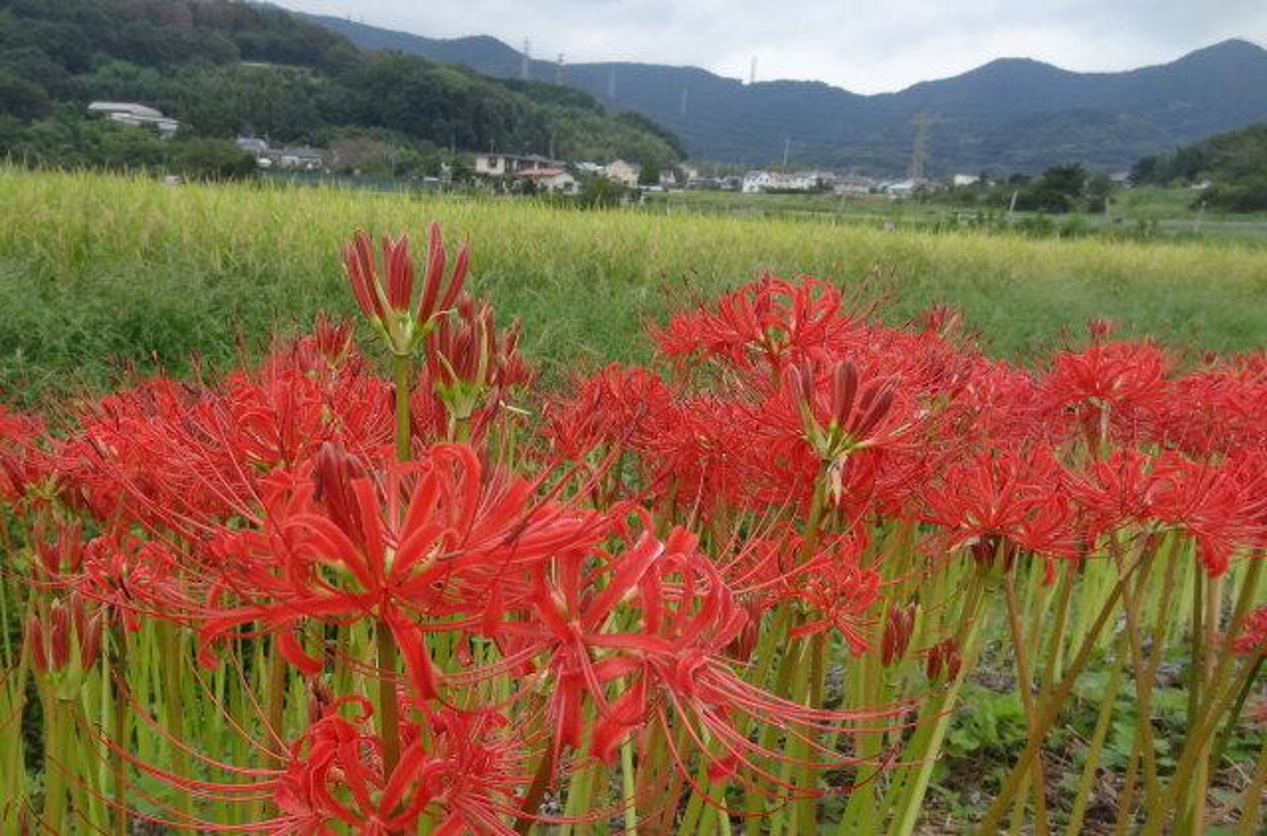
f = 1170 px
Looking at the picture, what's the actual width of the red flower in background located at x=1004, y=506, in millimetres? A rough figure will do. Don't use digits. One hundred forty millimetres
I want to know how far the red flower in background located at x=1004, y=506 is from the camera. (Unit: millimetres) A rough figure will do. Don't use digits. One thousand seventy-two millimetres
